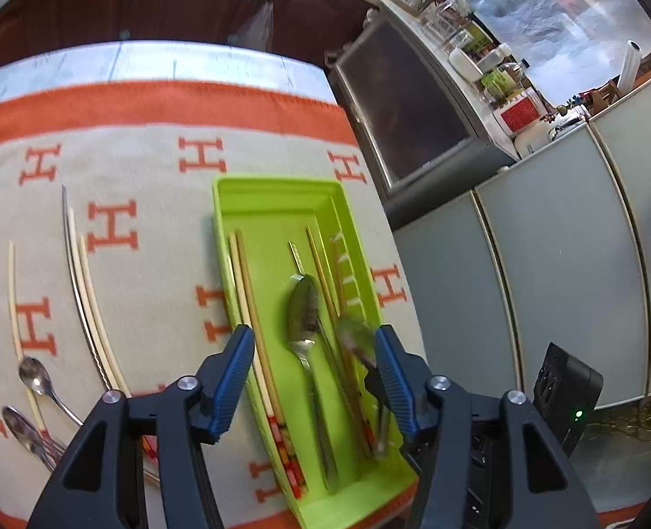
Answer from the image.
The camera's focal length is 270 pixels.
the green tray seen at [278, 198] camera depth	234 mm
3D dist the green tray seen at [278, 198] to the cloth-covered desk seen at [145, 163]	131 mm
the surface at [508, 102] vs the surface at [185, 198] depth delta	314 mm
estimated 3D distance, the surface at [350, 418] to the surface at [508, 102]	809 mm
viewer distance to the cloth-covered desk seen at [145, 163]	195 mm
